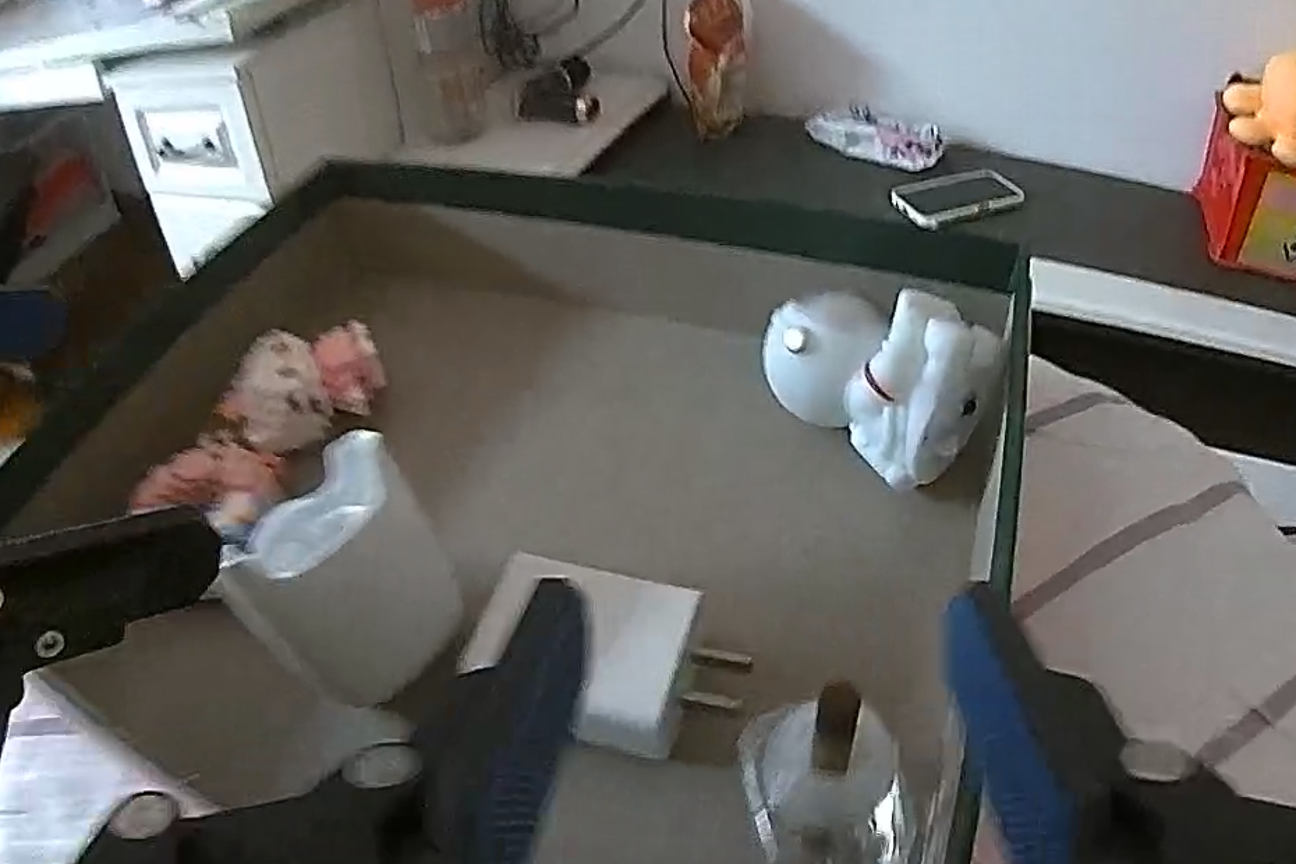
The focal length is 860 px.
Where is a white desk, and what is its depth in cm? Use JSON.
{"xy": [222, 88], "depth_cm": 80.0}
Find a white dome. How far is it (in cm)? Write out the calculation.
Position in the image: (820, 358)
Edge pixels: (791, 413), (841, 292)
Apparent span = √((841 - 791)² + (413 - 292)²) = 131 px
True span ≈ 3.9 cm
Distance from the camera = focal length · true span / apparent span = 860 · 3.9 / 131 = 25.6 cm
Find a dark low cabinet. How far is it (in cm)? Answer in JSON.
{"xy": [1128, 238], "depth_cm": 98.9}
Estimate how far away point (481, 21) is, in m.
1.199
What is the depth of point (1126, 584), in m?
0.227
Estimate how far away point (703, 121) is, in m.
1.157
